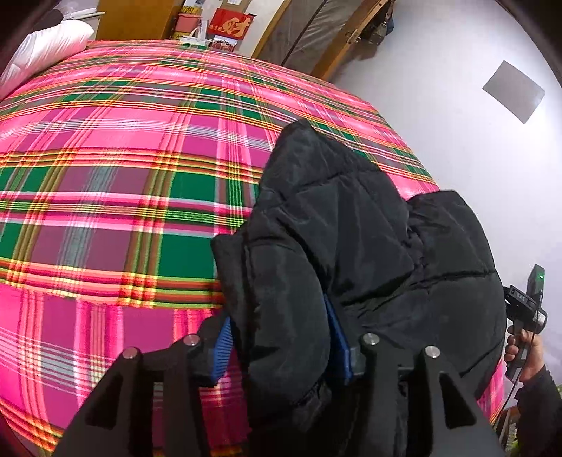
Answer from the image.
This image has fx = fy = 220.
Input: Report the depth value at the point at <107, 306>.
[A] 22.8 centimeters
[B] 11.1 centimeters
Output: B
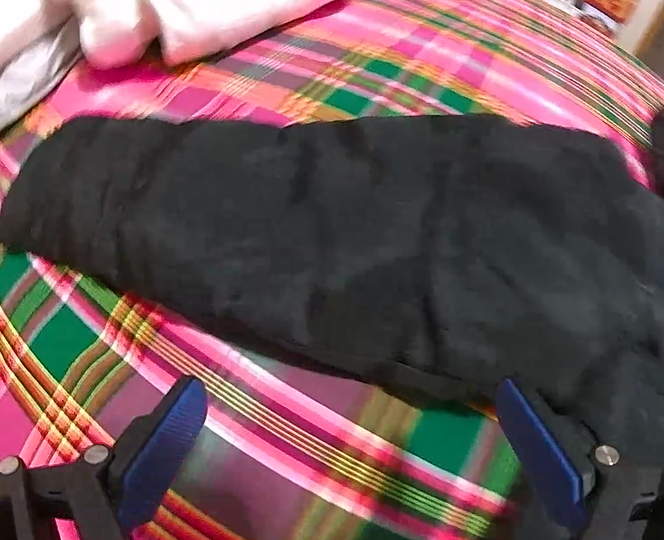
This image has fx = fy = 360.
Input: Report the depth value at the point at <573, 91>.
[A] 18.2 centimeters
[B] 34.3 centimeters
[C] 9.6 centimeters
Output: B
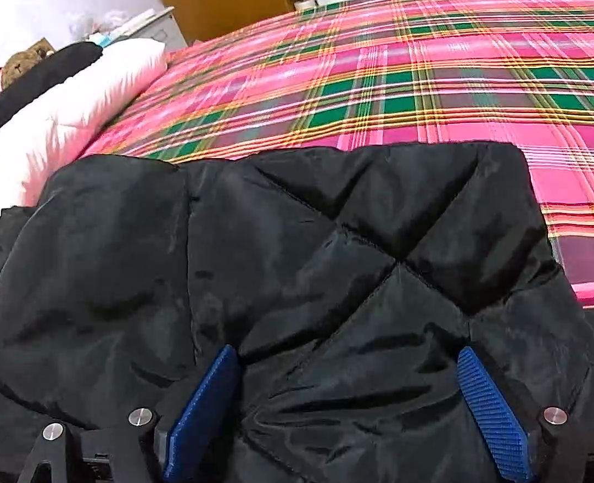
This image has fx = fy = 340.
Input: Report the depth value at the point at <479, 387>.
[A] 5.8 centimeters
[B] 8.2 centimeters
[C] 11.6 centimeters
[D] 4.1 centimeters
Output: B
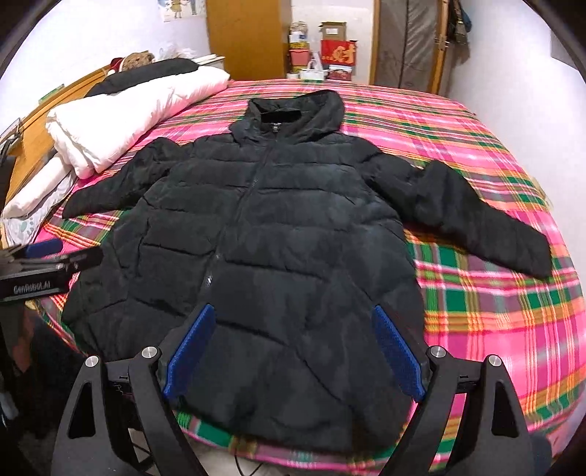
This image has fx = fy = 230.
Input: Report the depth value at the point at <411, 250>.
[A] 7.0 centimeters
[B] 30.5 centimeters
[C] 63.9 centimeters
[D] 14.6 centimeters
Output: B
